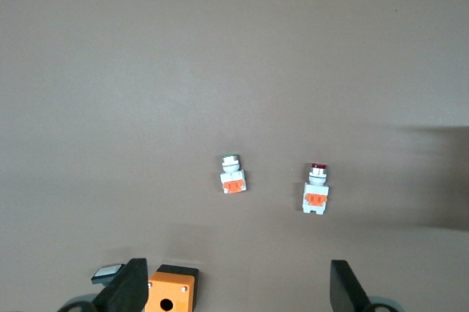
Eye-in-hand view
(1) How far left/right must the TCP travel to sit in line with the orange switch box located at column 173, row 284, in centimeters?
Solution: 12.9 cm left.
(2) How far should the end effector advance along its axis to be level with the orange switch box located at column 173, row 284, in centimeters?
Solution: 32.3 cm.
